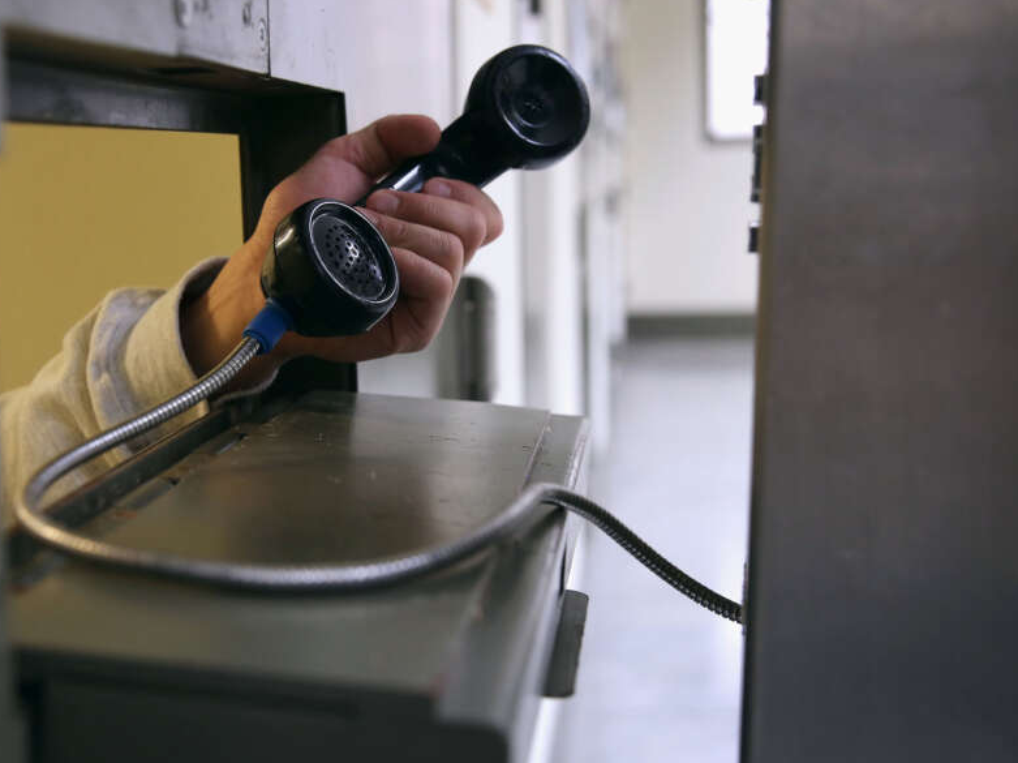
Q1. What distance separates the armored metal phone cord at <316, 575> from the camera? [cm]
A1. 95.2 cm

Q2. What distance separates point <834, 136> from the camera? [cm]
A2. 105.9 cm

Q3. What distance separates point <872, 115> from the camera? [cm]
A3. 105.4 cm

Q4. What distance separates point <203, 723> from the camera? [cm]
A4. 89.9 cm

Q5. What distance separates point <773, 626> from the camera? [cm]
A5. 109.1 cm

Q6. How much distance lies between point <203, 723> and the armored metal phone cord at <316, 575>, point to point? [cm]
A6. 9.8 cm

